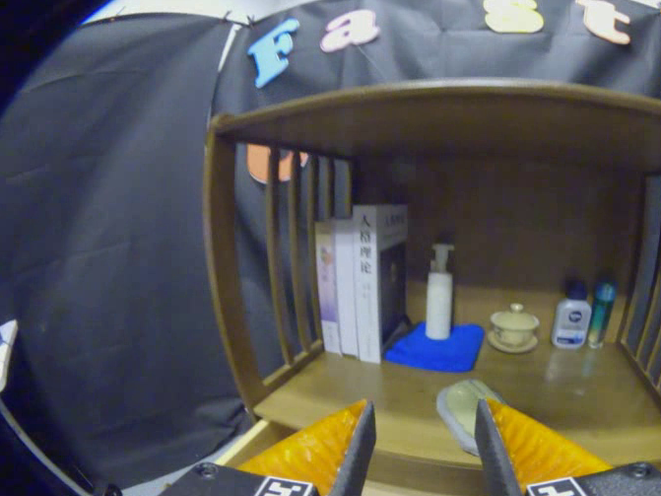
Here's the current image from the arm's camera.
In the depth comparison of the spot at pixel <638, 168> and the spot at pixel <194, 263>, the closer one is the spot at pixel <638, 168>.
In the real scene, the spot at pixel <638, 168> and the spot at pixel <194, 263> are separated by 1276 mm, point to point.
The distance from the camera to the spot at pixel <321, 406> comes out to 358 mm.
